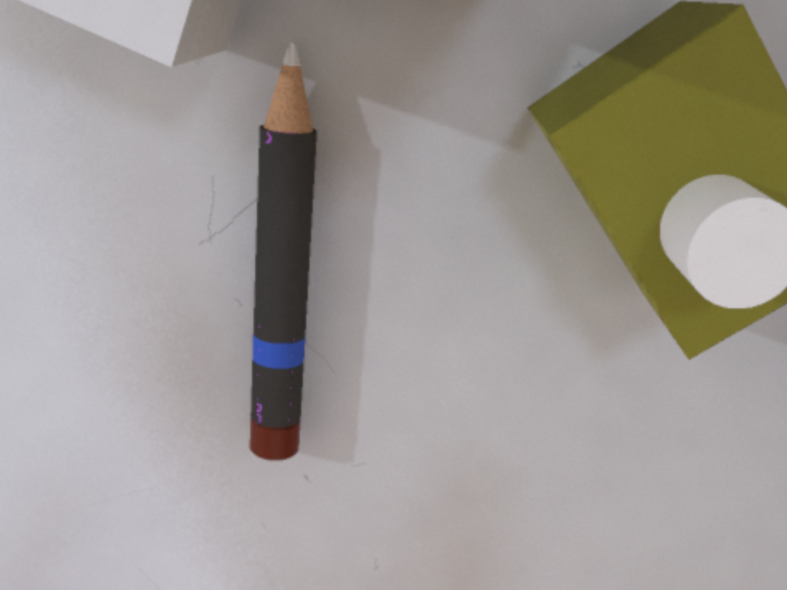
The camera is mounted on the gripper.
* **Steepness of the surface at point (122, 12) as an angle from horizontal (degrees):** 0
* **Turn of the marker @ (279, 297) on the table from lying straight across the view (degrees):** 85
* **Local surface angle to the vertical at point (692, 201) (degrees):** 0
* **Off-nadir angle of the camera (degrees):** 18
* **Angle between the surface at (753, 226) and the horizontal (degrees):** 0
